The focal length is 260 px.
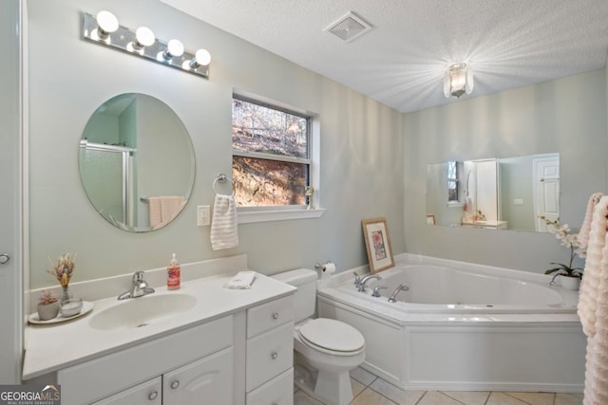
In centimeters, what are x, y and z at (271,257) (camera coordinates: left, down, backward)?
(25, 42, -202)

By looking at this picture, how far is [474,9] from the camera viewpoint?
1.52 metres

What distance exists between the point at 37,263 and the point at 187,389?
0.85 meters

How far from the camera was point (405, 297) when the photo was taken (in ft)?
9.59

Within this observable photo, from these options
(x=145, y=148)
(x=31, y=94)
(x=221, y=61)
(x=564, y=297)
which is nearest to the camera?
(x=31, y=94)

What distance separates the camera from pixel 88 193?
1.27 metres

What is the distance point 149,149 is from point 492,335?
99.0 inches

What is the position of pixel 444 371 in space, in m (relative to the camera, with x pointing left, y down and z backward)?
(-0.99, 1.19, -1.85)

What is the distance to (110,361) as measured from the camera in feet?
2.88

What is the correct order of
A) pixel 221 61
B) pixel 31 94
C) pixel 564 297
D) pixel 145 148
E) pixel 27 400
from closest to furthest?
pixel 27 400, pixel 31 94, pixel 145 148, pixel 221 61, pixel 564 297

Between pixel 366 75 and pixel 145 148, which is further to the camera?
pixel 366 75

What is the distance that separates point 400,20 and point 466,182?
2002 mm

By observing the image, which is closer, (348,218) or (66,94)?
(66,94)

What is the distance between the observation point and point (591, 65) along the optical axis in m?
2.16

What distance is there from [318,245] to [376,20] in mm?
1719

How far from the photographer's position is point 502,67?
7.17 feet

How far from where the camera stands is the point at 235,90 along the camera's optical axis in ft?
5.98

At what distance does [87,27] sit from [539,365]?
11.0 feet

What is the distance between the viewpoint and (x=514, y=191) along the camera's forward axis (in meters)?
2.64

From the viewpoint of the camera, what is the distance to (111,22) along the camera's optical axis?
125 centimetres

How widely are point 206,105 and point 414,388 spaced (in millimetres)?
2376

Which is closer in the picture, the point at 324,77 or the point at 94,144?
the point at 94,144

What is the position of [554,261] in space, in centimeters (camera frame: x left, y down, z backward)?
(-232, 55, -243)
